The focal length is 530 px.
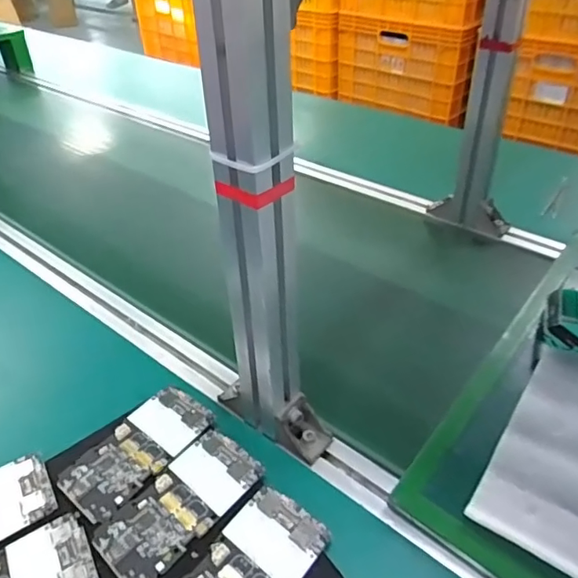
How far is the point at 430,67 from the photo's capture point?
1.659 meters

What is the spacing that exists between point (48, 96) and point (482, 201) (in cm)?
129.0

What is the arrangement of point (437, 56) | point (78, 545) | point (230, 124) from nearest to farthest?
1. point (230, 124)
2. point (78, 545)
3. point (437, 56)

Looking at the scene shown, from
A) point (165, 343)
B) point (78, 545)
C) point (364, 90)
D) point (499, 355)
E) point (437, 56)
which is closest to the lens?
point (78, 545)

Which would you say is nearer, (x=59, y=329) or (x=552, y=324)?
(x=552, y=324)

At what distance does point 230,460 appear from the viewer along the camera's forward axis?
47.0 cm

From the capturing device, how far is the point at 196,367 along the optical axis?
1.894 ft

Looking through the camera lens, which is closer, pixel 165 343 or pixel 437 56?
pixel 165 343

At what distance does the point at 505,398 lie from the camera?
49.8 cm

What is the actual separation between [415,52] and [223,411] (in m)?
1.534

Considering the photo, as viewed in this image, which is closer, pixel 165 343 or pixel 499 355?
pixel 499 355

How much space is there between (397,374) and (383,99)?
60.70 inches

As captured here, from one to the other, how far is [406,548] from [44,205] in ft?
4.041

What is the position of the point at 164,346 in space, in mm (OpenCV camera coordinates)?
(-141, 64, 604)

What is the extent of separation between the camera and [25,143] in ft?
4.219

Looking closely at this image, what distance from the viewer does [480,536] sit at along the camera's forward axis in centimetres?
40.9

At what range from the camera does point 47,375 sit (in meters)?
0.599

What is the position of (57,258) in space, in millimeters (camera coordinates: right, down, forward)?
(-329, -44, 750)

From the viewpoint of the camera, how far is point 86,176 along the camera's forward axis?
4.367 ft

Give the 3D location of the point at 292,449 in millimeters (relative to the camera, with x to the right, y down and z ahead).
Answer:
(3, 143, 485)

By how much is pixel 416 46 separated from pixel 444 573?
162.3 centimetres

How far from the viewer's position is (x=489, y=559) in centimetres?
40.4

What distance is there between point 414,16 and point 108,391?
5.044 ft
